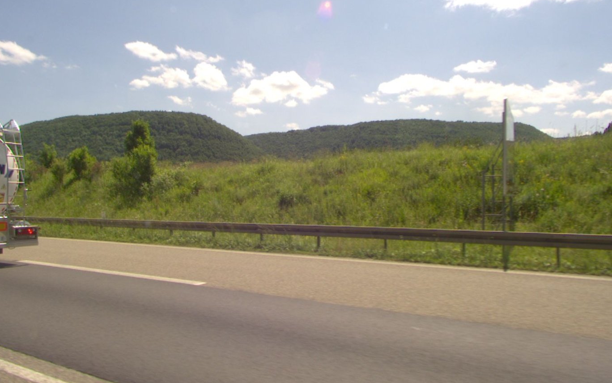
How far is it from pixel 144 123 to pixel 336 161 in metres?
24.3

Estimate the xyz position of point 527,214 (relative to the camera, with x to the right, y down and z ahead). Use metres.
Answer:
(6.89, 0.71, 14.10)

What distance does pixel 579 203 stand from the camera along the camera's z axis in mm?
13046

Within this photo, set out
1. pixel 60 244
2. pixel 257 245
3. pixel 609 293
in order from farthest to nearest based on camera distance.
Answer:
pixel 60 244
pixel 257 245
pixel 609 293

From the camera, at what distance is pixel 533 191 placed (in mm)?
14446

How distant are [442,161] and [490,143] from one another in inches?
135

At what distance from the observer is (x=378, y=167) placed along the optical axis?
735 inches

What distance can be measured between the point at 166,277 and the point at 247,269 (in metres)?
1.90

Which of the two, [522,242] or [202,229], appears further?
[202,229]

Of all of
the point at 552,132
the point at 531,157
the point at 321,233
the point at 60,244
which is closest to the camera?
the point at 321,233

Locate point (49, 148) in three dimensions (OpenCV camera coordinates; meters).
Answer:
(-30.22, -4.79, 50.22)

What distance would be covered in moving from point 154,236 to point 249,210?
4.20 metres

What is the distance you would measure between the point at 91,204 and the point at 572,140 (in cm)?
2309

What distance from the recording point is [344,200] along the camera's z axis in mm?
17219

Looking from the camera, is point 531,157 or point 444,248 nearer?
point 444,248

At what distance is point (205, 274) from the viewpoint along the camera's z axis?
8.81 meters

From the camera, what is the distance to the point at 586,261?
9893mm

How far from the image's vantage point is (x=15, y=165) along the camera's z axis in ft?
31.8

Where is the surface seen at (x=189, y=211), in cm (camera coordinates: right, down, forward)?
(-520, 85, 1926)

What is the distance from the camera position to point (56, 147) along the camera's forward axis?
50519 millimetres

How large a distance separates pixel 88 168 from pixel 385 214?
21.6 m

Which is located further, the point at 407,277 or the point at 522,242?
the point at 522,242

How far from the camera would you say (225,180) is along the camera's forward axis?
21.4 meters
